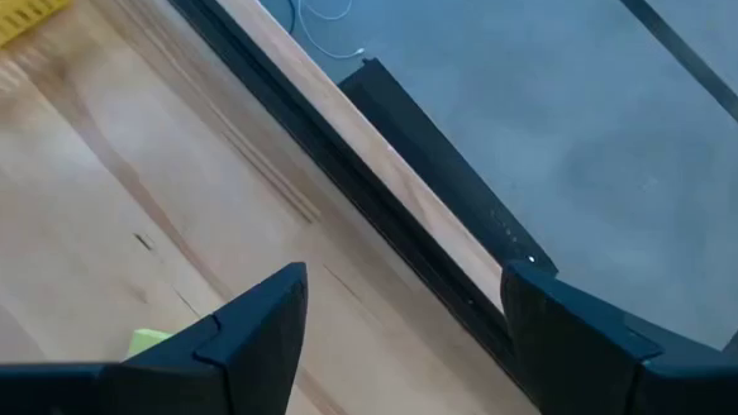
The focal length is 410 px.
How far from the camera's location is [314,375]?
0.798 feet

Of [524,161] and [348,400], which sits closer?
[348,400]

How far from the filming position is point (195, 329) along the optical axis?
7.0 cm

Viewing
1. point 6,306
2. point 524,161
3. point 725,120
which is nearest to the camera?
point 6,306

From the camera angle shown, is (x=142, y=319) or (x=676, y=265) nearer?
(x=142, y=319)

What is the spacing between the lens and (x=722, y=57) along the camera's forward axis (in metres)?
1.431

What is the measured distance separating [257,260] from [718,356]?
8.83 inches

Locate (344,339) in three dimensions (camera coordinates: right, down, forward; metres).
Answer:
(-0.014, 0.080, 0.249)

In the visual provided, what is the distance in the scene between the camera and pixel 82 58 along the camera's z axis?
25.5 centimetres

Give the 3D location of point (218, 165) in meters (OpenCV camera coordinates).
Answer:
(-0.094, -0.026, 0.256)

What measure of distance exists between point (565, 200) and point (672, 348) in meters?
1.320

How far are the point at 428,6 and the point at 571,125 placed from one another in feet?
1.951

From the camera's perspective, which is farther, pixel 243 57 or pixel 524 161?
pixel 524 161

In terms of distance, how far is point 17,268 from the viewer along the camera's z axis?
232 millimetres

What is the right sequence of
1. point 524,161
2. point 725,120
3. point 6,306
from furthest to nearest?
1. point 725,120
2. point 524,161
3. point 6,306

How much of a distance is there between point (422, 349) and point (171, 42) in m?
0.252

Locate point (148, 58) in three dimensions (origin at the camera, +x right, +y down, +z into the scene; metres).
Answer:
(-0.140, -0.095, 0.261)

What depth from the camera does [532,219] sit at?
48.51 inches

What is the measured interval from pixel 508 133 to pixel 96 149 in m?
1.202

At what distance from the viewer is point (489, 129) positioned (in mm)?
1268

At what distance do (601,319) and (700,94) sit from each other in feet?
5.789

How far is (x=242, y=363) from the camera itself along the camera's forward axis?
6.5cm

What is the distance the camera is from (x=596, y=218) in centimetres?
126.1
